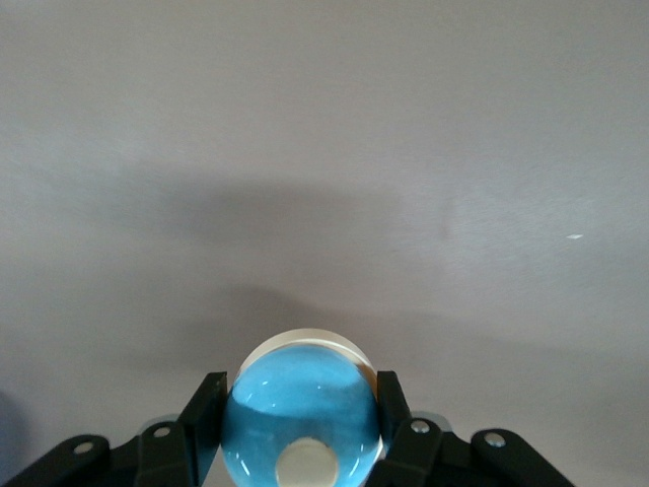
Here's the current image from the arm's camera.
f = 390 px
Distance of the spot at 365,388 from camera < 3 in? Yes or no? no
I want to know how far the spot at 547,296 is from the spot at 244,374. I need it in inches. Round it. 7
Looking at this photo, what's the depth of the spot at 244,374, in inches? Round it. 5
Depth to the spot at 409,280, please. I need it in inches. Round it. 9
